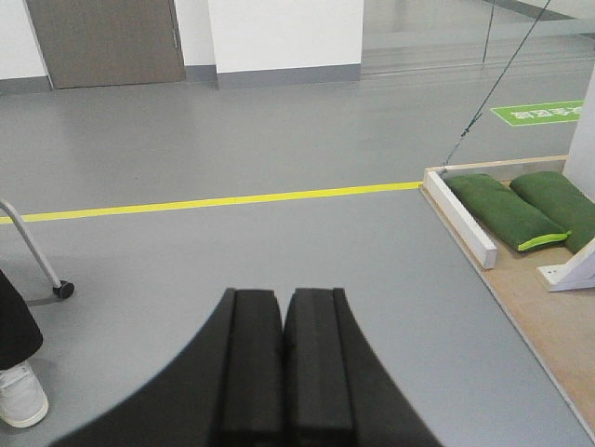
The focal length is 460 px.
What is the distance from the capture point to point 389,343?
1.213 m

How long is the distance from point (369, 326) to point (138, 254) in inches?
32.48

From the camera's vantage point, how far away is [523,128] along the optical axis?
92.16 inches

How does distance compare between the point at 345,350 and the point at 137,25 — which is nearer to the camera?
the point at 345,350

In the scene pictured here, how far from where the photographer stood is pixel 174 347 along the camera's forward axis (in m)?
1.233

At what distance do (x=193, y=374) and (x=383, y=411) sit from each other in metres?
0.037

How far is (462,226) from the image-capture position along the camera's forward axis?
1529 millimetres

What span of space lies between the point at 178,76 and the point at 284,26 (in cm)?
84.3

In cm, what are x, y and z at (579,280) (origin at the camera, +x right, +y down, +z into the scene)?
(83.5, 22.1, 130.7)

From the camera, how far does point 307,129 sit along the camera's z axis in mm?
2442

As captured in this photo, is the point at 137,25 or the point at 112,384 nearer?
the point at 112,384

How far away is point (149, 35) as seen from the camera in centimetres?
306.9

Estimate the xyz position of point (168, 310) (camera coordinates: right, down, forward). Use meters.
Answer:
(-0.345, 0.318, 1.356)

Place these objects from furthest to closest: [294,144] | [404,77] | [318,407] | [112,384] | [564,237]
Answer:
1. [404,77]
2. [294,144]
3. [564,237]
4. [112,384]
5. [318,407]

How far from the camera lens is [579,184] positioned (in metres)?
1.727

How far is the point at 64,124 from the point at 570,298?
259.5 cm

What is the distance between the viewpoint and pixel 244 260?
5.037ft

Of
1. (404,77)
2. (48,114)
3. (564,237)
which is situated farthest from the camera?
(404,77)

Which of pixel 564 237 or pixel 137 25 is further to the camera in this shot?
pixel 137 25

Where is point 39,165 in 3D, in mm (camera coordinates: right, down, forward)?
(-1191, -181, 2233)

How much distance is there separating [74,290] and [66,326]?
156 mm

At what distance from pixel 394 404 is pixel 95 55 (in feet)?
11.315

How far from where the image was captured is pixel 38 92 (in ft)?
10.480
